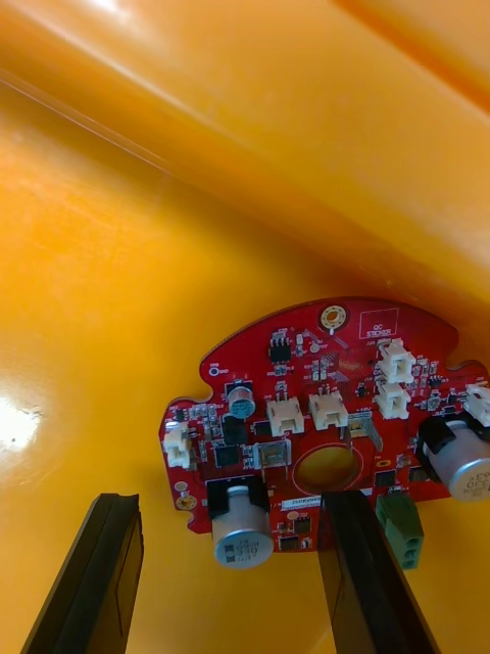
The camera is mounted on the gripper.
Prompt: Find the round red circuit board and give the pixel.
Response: (315, 420)

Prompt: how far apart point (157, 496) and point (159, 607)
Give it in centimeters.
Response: 4.8 centimeters

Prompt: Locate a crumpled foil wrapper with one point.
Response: This photo doesn't show any crumpled foil wrapper.

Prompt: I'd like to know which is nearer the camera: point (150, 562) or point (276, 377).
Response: Point (276, 377)

